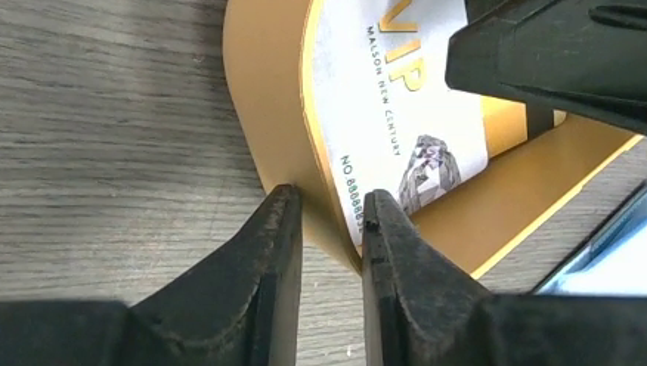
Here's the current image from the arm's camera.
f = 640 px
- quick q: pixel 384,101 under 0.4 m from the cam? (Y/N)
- Y
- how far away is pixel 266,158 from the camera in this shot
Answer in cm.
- 15.4 cm
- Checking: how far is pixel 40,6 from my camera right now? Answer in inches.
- 5.1 in
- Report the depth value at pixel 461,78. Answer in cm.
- 14.8 cm
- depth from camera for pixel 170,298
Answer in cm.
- 8.4 cm
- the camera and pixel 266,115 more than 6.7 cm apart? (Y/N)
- Y
